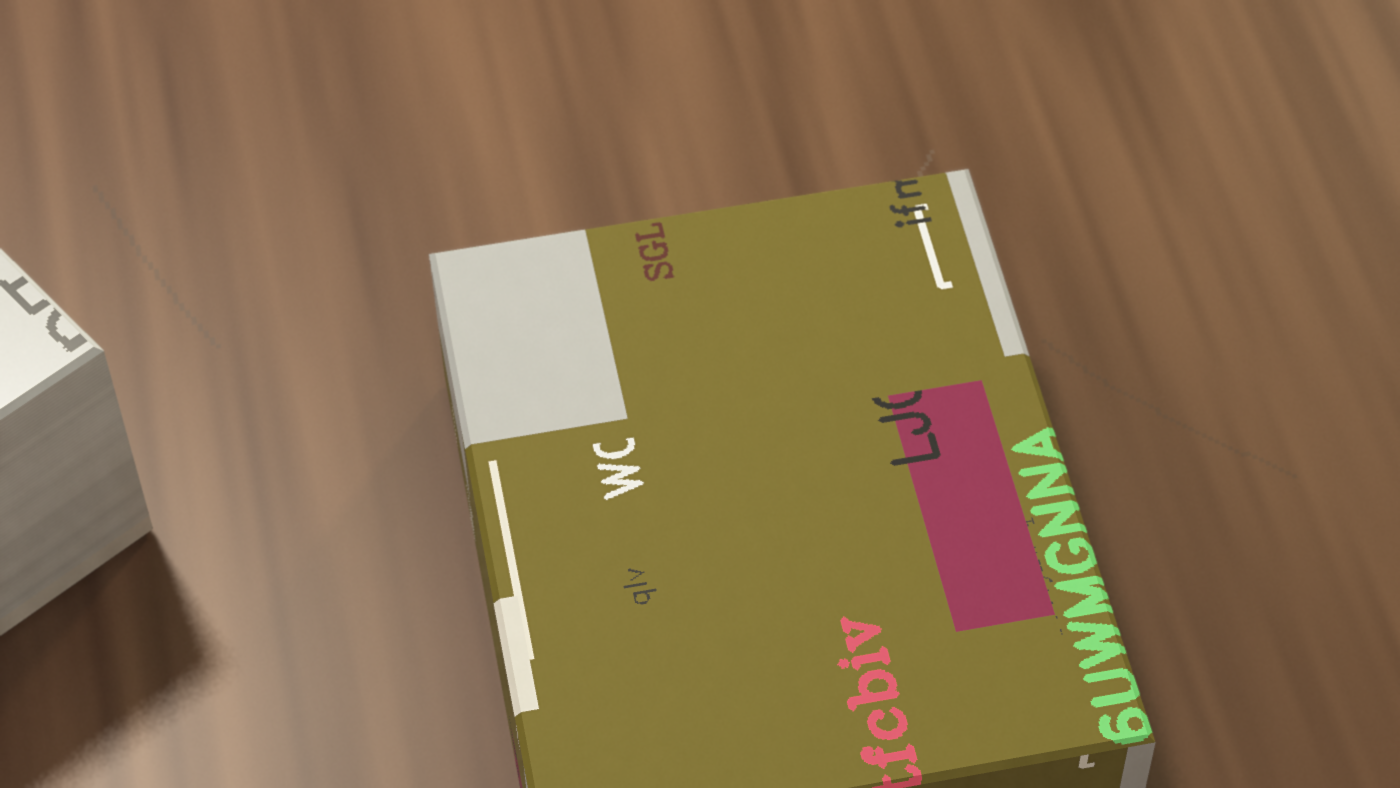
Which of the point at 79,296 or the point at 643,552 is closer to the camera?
the point at 643,552

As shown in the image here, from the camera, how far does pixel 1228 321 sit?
0.42m

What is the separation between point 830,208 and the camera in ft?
1.30

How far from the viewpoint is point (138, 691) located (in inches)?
15.27

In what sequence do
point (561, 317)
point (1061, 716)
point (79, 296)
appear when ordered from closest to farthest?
point (1061, 716) → point (561, 317) → point (79, 296)

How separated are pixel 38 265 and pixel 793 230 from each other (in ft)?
0.36

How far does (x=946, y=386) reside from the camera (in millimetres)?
380

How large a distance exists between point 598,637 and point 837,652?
0.092ft

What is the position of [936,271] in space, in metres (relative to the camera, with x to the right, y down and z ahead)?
(0.030, -0.016, 0.390)

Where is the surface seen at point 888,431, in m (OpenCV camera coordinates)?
(0.023, 0.005, 0.376)

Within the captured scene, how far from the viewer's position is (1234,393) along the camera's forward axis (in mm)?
414

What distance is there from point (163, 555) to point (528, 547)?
2.37 inches

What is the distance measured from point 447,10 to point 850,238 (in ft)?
0.30

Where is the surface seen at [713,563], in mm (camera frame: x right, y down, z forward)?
(2, 20, 365)

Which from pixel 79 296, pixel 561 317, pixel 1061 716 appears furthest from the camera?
pixel 79 296

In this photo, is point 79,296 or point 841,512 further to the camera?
point 79,296

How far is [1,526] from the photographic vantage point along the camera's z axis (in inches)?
14.87

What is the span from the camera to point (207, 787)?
0.38m

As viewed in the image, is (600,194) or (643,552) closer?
(643,552)

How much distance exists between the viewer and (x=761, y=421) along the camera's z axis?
1.236 feet

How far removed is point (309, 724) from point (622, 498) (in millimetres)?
51

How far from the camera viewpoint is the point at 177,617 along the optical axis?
1.294 feet

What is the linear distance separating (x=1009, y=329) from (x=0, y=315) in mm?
125
